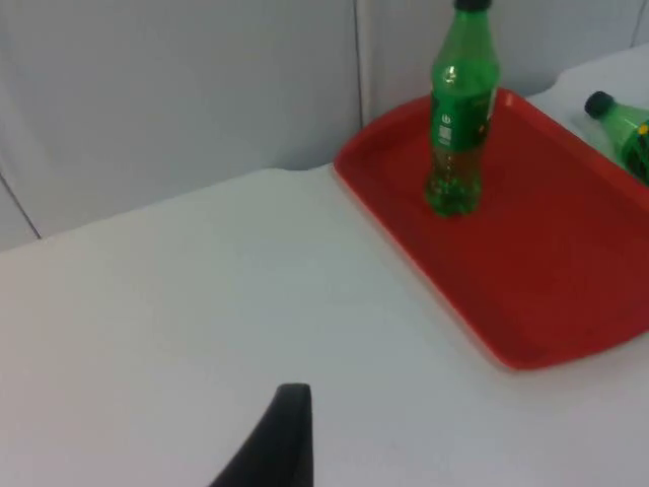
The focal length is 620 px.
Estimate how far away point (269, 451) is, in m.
0.089
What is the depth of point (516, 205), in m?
0.664
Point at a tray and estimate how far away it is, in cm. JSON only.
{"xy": [549, 264], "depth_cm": 60.6}
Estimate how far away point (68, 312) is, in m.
0.625
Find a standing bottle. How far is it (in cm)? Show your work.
Location: (458, 112)
Endpoints: (430, 106), (493, 110)
Span in the image = sqrt((493 - 430)^2 + (110 - 106)^2) = 63 px
Physical span: about 5.6 cm
Depth = focal length * physical span / span in the image = 620 * 5.6 / 63 = 55.1 cm
